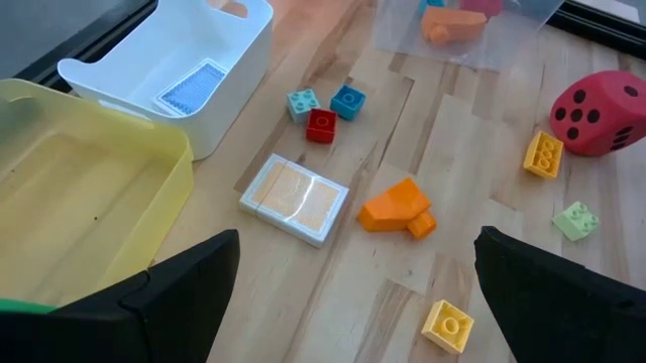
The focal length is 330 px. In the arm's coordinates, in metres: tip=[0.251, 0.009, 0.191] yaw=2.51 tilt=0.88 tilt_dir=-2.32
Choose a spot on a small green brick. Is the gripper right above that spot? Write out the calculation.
Small green brick: pixel (575, 221)
Where the gripper would land: (304, 322)
Gap right in the picture ≈ 0.295 m
Gap up in the picture ≈ 0.105 m
Picture right, in the arm's axes = (cos(yaw), sin(yaw)) = (cos(2.51), sin(2.51)) = (-0.807, 0.590)
Picture up, in the arm's axes = (-sin(yaw), cos(yaw)) = (-0.590, -0.807)
Move = gap right × picture right + gap up × picture up = 0.295 × (-0.807, 0.590) + 0.105 × (-0.590, -0.807) = (-0.300, 0.089) m
Goal = tip + move = (0.251, 0.009) + (-0.300, 0.089) = (-0.049, 0.098) m
Length of the move = √((-0.300)² + 0.089²) = 0.313 m
Lined up (within 0.02 m)? 0.313 ≥ 0.02, so no
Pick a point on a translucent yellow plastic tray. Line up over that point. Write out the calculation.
Translucent yellow plastic tray: pixel (97, 171)
Where the gripper would land: (304, 322)
Gap right in the picture ≈ -0.215 m
Gap up in the picture ≈ 0.138 m
Picture right, in the arm's axes = (cos(yaw), sin(yaw)) = (cos(2.51), sin(2.51)) = (-0.807, 0.590)
Picture up, in the arm's axes = (-sin(yaw), cos(yaw)) = (-0.590, -0.807)
Move = gap right × picture right + gap up × picture up = -0.215 × (-0.807, 0.590) + 0.138 × (-0.590, -0.807) = (0.092, -0.238) m
Goal = tip + move = (0.251, 0.009) + (0.092, -0.238) = (0.343, -0.229) m
Length of the move = √(0.092² + (-0.238)²) = 0.255 m
Already lined up (within 0.02 m)? 0.255 ≥ 0.02, so no
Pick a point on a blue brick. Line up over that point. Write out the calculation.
Blue brick: pixel (348, 100)
Where the gripper would land: (304, 322)
Gap right in the picture ≈ 0.045 m
Gap up in the picture ≈ 0.253 m
Picture right, in the arm's axes = (cos(yaw), sin(yaw)) = (cos(2.51), sin(2.51)) = (-0.807, 0.590)
Picture up, in the arm's axes = (-sin(yaw), cos(yaw)) = (-0.590, -0.807)
Move = gap right × picture right + gap up × picture up = 0.045 × (-0.807, 0.590) + 0.253 × (-0.590, -0.807) = (-0.186, -0.178) m
Goal = tip + move = (0.251, 0.009) + (-0.186, -0.178) = (0.065, -0.169) m
Length of the move = √((-0.186)² + (-0.178)²) = 0.257 m
Already lined up (within 0.02 m)? 0.257 ≥ 0.02, so no
